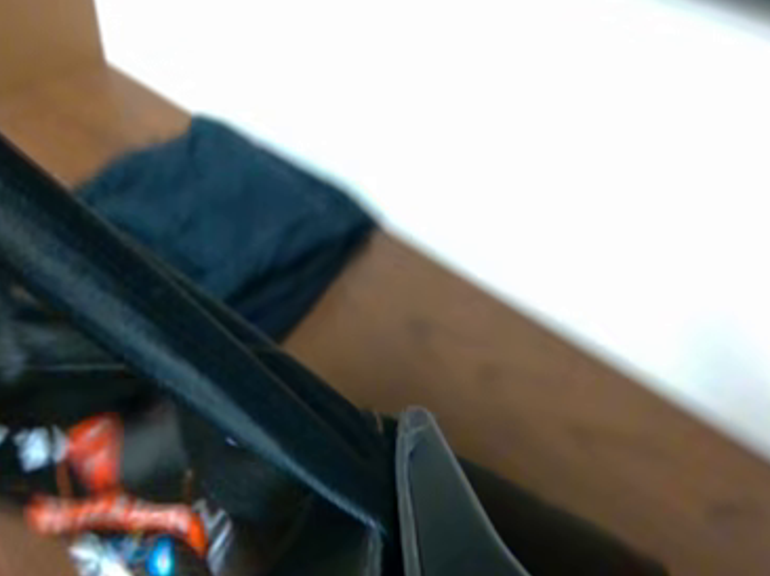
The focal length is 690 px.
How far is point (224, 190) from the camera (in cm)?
78.6
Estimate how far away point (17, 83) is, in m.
1.025
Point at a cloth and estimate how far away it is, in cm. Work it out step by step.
Pixel: (255, 228)
Opposite edges: (143, 149), (329, 281)
Size in pixels = sqrt((329 - 143)^2 + (281 - 149)^2) = 228 px
True size ≈ 26.3 cm
Depth = focal length * true size / size in pixels = 690 * 26.3 / 228 = 79.6 cm
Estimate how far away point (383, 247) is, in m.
0.837
